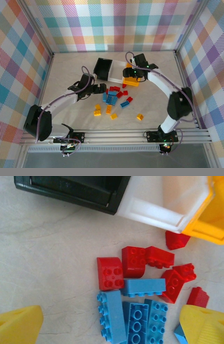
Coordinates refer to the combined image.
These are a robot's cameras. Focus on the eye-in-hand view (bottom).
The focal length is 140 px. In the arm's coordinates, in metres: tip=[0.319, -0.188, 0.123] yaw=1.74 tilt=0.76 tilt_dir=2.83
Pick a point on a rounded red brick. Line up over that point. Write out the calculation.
Rounded red brick: at (109, 273)
Where the gripper would land: (79, 300)
Gap right in the picture ≈ 0.034 m
Gap up in the picture ≈ 0.037 m
Picture right, in the arm's axes = (cos(yaw), sin(yaw)) = (cos(1.74), sin(1.74)) = (-0.168, 0.986)
Picture up, in the arm's axes = (-sin(yaw), cos(yaw)) = (-0.986, -0.168)
Move = gap right × picture right + gap up × picture up = 0.034 × (-0.168, 0.986) + 0.037 × (-0.986, -0.168) = (-0.042, 0.027) m
Target = tip + move = (0.319, -0.188) + (-0.042, 0.027) = (0.277, -0.161) m
Length of the move = √((-0.042)² + 0.027²) = 0.050 m
Lined up before the move (within 0.02 m)? 0.050 ≥ 0.02, so no
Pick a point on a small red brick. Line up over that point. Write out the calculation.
Small red brick: at (176, 240)
Where the gripper would land: (79, 300)
Gap right in the picture ≈ 0.160 m
Gap up in the picture ≈ 0.097 m
Picture right, in the arm's axes = (cos(yaw), sin(yaw)) = (cos(1.74), sin(1.74)) = (-0.168, 0.986)
Picture up, in the arm's axes = (-sin(yaw), cos(yaw)) = (-0.986, -0.168)
Move = gap right × picture right + gap up × picture up = 0.160 × (-0.168, 0.986) + 0.097 × (-0.986, -0.168) = (-0.123, 0.141) m
Target = tip + move = (0.319, -0.188) + (-0.123, 0.141) = (0.196, -0.047) m
Length of the move = √((-0.123)² + 0.141²) = 0.187 m
Lined up before the move (within 0.02 m)? 0.187 ≥ 0.02, so no
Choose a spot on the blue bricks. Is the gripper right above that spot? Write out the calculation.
Blue bricks: at (134, 319)
Where the gripper would land: (79, 300)
Gap right in the picture ≈ 0.076 m
Gap up in the picture ≈ -0.027 m
Picture right, in the arm's axes = (cos(yaw), sin(yaw)) = (cos(1.74), sin(1.74)) = (-0.168, 0.986)
Picture up, in the arm's axes = (-sin(yaw), cos(yaw)) = (-0.986, -0.168)
Move = gap right × picture right + gap up × picture up = 0.076 × (-0.168, 0.986) + (-0.027) × (-0.986, -0.168) = (0.014, 0.079) m
Target = tip + move = (0.319, -0.188) + (0.014, 0.079) = (0.333, -0.109) m
Length of the move = √(0.014² + 0.079²) = 0.080 m
Lined up (within 0.02 m)? 0.080 ≥ 0.02, so no
